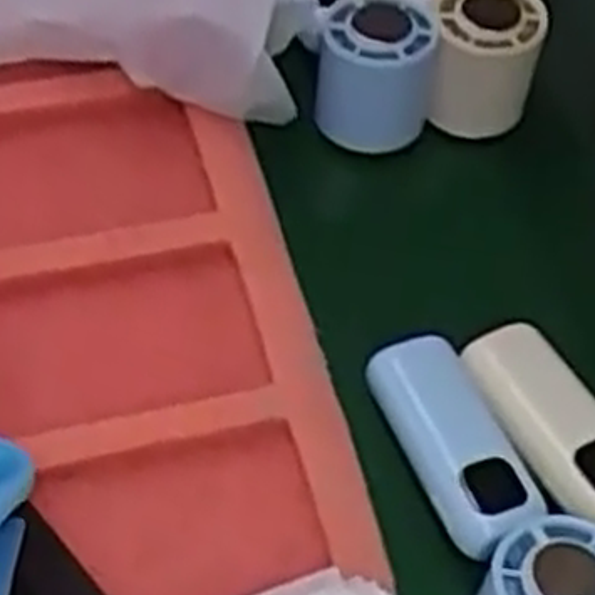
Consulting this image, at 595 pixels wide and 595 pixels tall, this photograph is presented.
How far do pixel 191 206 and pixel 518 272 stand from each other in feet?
0.602

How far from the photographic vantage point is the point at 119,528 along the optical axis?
481 mm

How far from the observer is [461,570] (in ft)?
1.578

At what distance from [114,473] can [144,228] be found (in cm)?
11.2

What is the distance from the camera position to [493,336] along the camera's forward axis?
54.0 cm

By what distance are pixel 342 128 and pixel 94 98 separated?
0.117 meters

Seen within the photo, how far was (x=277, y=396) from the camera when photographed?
505 millimetres

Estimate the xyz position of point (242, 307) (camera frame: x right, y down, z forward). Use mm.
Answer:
(-24, 4, 524)

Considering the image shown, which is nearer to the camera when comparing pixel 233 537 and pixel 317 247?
pixel 233 537

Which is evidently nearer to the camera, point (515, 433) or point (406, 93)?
point (515, 433)

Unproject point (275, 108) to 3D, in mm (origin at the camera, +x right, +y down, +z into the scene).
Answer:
(-10, -87, 576)

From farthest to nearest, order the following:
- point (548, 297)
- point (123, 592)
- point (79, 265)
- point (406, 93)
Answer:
1. point (548, 297)
2. point (406, 93)
3. point (79, 265)
4. point (123, 592)

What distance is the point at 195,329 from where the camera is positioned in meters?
0.519

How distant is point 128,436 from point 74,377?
40 millimetres

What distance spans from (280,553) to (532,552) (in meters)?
0.095

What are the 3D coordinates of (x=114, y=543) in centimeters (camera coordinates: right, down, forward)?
(-7.2, 9.7, 47.8)

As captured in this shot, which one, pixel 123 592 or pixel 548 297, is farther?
pixel 548 297

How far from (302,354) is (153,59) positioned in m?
0.149

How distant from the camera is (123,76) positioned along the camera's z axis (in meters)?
0.567

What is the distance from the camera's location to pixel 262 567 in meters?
0.474

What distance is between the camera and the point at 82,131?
1.846ft

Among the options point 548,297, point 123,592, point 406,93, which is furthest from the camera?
point 548,297

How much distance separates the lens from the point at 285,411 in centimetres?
50.2
